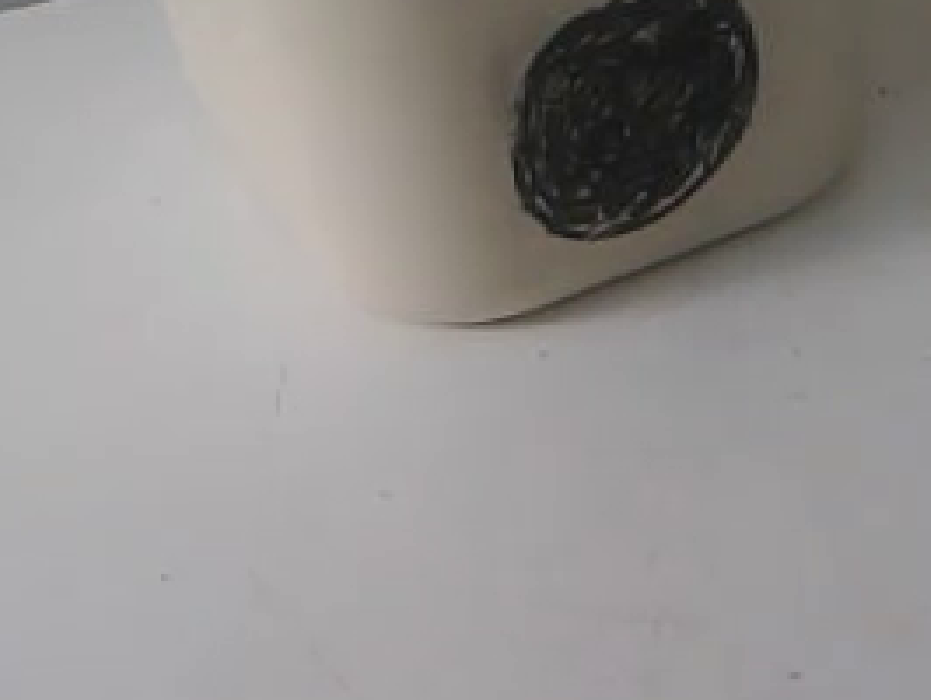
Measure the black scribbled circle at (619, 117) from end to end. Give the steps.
Physical size ~ 6.9 cm
Endpoints: (515, 175), (754, 44)
Size in the image = sqrt((754 - 515)**2 + (175 - 44)**2) = 273 px
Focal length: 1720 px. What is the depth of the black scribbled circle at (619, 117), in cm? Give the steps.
Distance from the camera = focal length * physical size / size in the image = 1720 * 6.9 / 273 = 43.5 cm
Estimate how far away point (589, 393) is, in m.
0.439
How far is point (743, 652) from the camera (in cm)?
35.6
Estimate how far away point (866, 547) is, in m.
0.375
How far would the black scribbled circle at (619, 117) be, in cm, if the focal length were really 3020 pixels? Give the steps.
Distance from the camera = focal length * physical size / size in the image = 3020 * 6.9 / 273 = 76.3 cm
